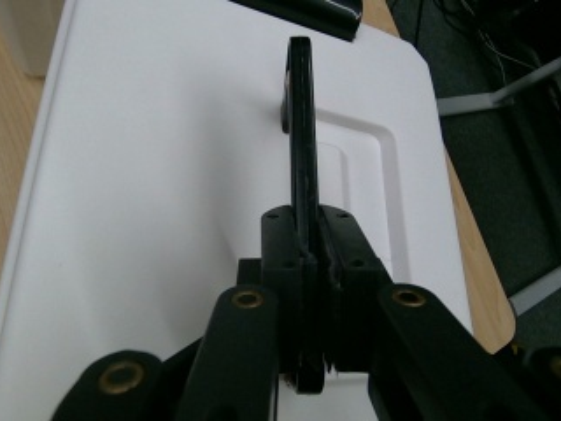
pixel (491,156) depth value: 1.50 m
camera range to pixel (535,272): 1.47 m
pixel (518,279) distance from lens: 1.41 m
